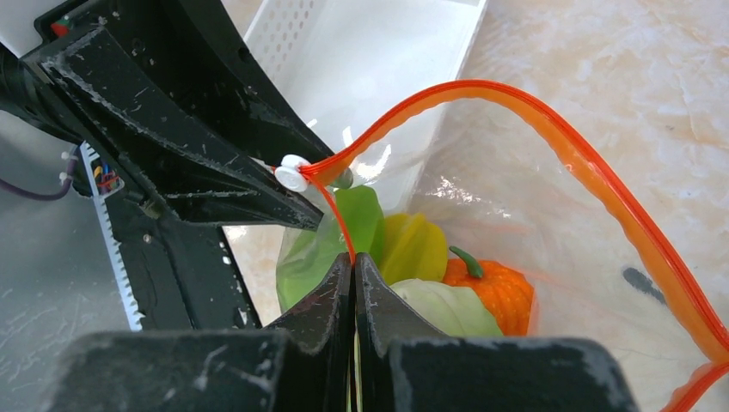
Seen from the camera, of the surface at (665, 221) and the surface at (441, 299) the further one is the surface at (665, 221).
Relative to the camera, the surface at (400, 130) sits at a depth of 38.8 cm.
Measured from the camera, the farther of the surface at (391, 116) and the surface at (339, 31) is the surface at (339, 31).
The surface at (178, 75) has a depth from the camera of 16.8 cm.
